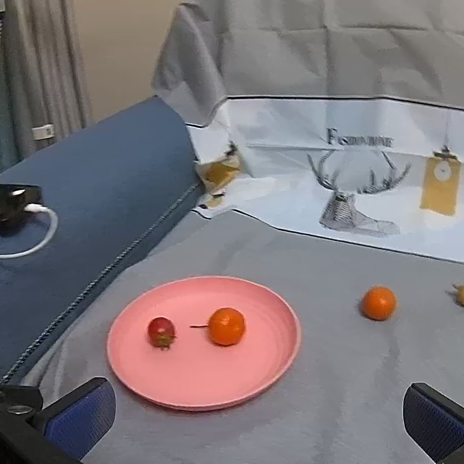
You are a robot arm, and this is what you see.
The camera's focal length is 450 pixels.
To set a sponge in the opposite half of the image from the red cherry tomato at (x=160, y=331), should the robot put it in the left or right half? Right.
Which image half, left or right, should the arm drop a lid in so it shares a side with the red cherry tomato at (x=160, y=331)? Left.
